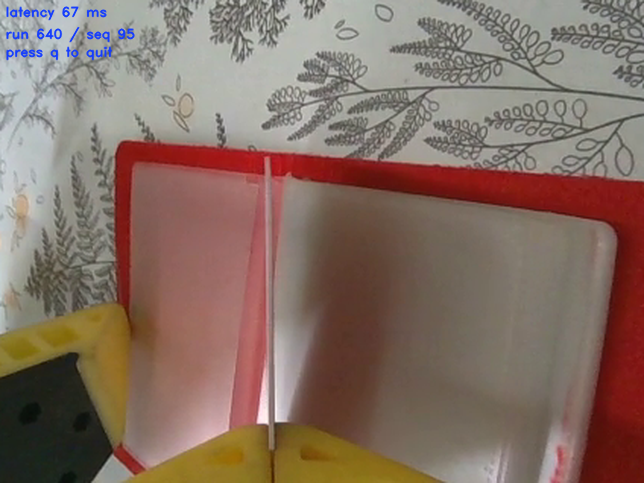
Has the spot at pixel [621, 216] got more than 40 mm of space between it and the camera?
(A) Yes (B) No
A

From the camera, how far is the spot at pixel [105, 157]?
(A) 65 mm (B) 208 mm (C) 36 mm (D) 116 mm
B

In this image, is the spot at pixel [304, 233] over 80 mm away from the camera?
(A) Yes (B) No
A

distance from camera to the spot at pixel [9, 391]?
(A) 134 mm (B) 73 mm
A

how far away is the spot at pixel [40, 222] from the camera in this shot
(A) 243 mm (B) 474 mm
A

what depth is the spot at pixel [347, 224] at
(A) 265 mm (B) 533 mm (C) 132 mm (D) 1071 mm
C

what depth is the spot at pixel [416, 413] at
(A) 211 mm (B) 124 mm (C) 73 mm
B

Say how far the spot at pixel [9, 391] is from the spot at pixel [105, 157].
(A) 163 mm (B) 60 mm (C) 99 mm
C

